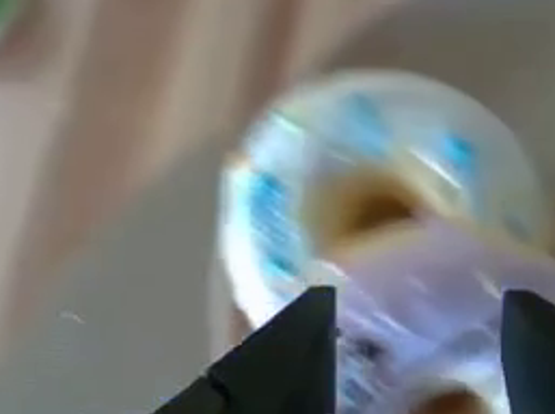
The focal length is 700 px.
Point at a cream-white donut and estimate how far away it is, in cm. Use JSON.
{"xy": [374, 147], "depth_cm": 17.6}
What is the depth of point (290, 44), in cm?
25.0
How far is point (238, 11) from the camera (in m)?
0.259
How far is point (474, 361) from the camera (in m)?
0.136
